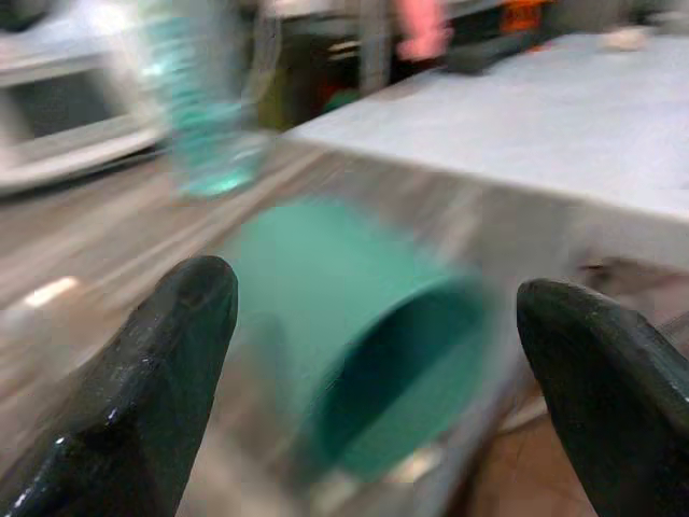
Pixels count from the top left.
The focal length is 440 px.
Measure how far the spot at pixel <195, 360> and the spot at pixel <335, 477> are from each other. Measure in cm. 11.2 centimeters
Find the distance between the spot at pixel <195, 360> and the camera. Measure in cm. 7.5 centimeters
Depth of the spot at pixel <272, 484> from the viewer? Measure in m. 0.162 meters
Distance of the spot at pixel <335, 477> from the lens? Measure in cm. 16.3 centimeters
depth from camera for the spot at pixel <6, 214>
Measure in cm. 37.6 centimeters
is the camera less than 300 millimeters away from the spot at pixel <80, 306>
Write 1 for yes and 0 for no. 1
